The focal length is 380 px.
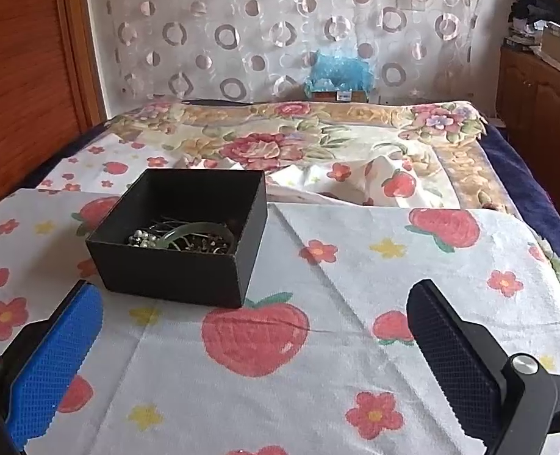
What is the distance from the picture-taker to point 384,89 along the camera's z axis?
1.985 meters

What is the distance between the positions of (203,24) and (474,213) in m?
1.994

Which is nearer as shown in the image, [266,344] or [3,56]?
[266,344]

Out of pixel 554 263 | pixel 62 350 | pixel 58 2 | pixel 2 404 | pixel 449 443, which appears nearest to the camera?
pixel 2 404

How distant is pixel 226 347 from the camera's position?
0.263 meters

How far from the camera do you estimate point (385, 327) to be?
0.889 ft

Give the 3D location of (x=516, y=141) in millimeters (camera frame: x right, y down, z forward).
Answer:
(1293, -420, 1703)

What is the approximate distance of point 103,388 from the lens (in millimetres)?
229

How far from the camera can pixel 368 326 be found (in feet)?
0.897

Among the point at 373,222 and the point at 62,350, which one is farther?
the point at 373,222

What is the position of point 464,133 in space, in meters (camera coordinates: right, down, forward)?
(0.650, -0.309, 1.171)

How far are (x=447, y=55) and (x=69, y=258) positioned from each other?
2.105 m

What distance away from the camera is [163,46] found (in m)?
1.975

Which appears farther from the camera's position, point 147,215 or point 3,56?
point 3,56

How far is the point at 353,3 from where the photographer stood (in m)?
1.755

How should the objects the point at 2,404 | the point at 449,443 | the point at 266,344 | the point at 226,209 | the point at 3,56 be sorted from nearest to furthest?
the point at 2,404
the point at 449,443
the point at 266,344
the point at 226,209
the point at 3,56

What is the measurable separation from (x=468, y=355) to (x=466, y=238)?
308mm

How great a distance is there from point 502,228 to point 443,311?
0.327 meters

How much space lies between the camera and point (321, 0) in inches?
69.41

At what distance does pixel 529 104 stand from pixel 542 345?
1831 mm

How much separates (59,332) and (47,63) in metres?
1.338

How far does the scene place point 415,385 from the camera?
0.227m

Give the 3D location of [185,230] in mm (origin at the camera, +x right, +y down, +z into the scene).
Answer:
(-86, 3, 336)
